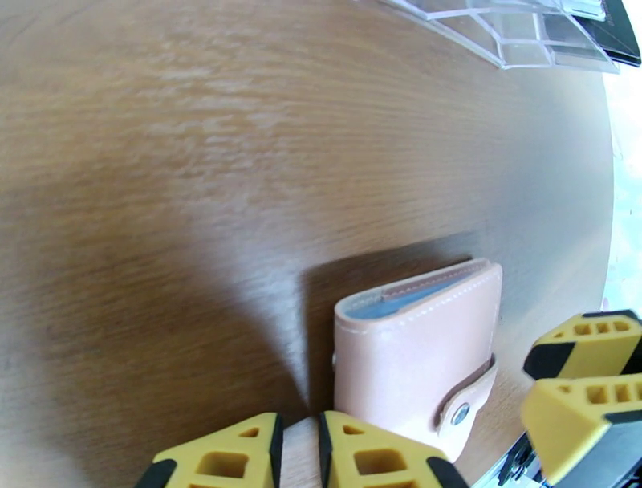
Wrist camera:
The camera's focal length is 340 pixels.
Measured against the claw, the pink card holder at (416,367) lies right.
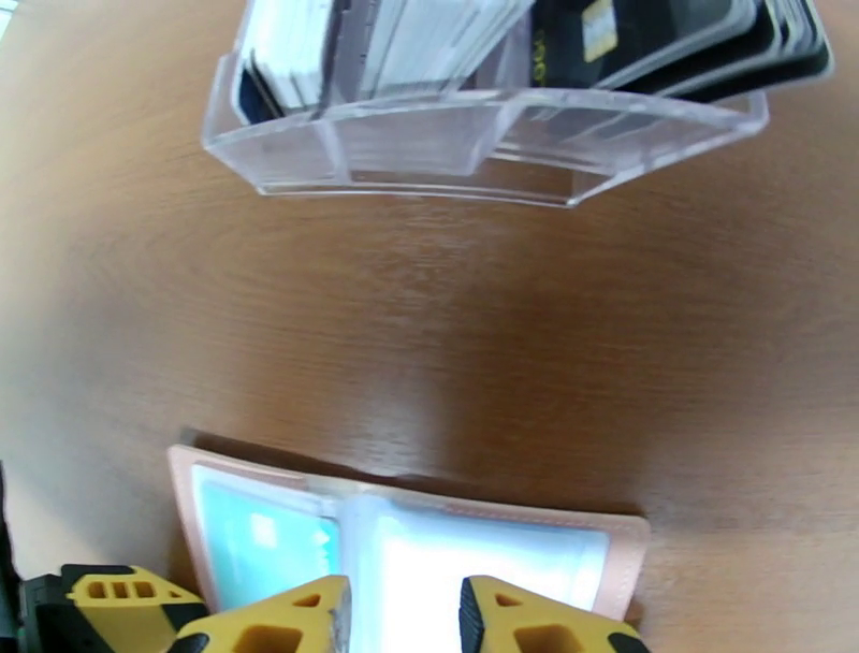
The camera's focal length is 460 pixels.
Measured against the claw, the teal credit card lies left.
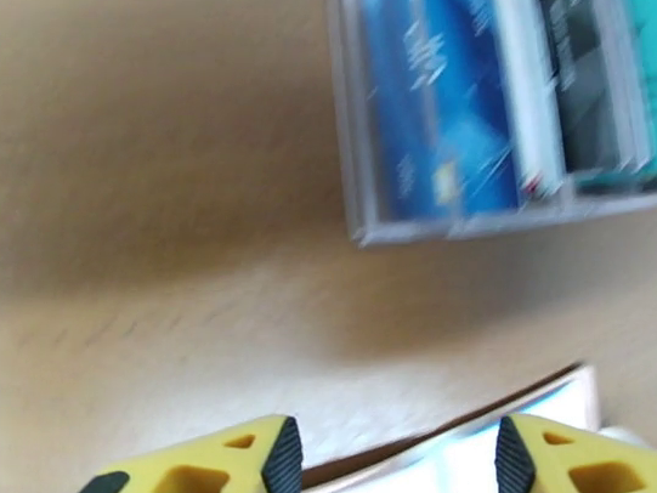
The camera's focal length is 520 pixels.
Measured against the claw, the black credit card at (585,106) lies right.
